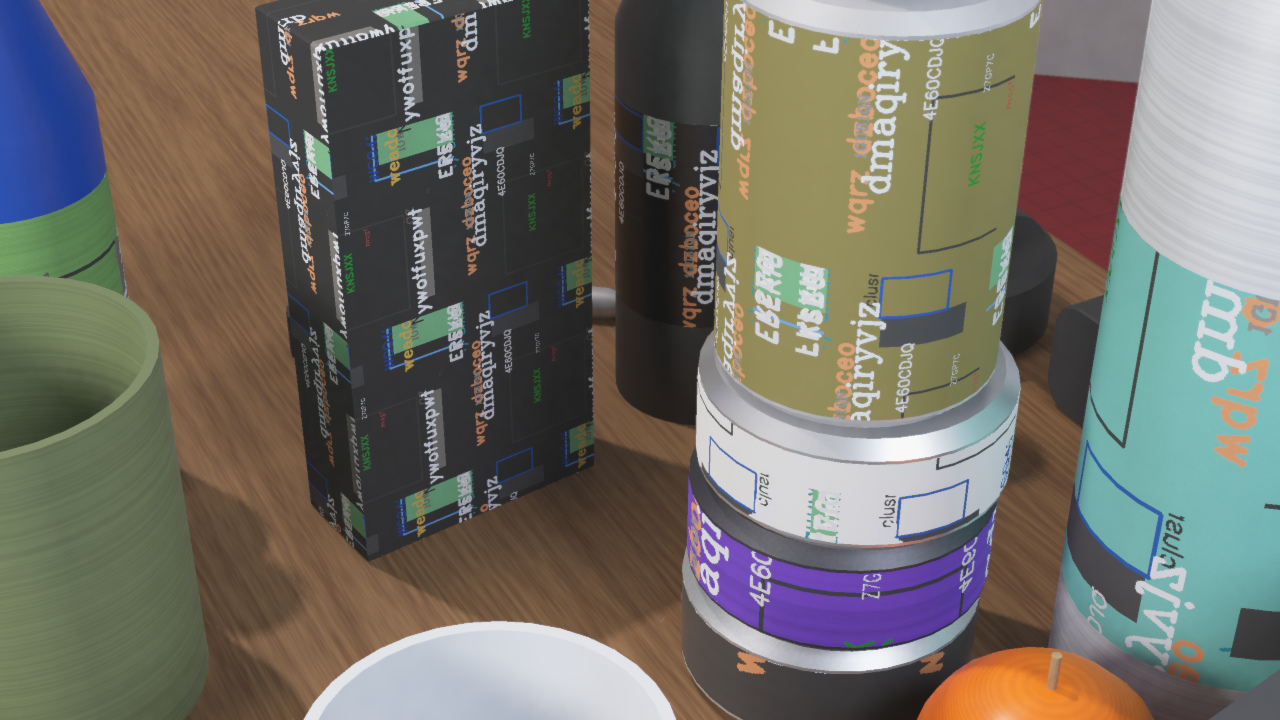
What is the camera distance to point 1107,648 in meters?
0.498

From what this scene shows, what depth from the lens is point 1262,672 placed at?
47.6 cm

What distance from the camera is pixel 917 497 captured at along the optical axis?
46.8 centimetres

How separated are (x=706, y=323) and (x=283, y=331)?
0.173 m

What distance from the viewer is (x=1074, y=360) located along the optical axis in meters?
0.643

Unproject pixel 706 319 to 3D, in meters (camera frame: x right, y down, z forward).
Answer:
(0.022, -0.014, 0.627)

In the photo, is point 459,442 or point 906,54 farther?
point 459,442

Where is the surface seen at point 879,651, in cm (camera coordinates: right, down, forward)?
(6.4, 7.8, 50.1)

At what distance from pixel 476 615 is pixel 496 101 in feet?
0.507

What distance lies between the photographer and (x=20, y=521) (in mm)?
457

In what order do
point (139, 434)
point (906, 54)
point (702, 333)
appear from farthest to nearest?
point (702, 333) > point (139, 434) > point (906, 54)

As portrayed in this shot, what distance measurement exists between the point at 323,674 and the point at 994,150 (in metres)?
0.250

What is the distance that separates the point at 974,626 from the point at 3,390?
0.285 metres

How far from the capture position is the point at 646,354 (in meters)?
0.643

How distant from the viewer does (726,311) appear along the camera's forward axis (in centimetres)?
47.0

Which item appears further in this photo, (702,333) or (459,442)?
(702,333)

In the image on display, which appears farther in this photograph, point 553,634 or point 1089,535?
point 1089,535

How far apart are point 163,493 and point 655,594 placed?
0.517ft

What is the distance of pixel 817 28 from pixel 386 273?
178 millimetres

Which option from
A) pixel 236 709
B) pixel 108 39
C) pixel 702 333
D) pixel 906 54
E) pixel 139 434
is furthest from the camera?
pixel 108 39

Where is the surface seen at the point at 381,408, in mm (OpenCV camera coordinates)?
(-78, 15, 560)

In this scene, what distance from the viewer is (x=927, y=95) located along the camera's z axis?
1.354 feet

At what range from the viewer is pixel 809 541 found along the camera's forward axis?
47.7 cm
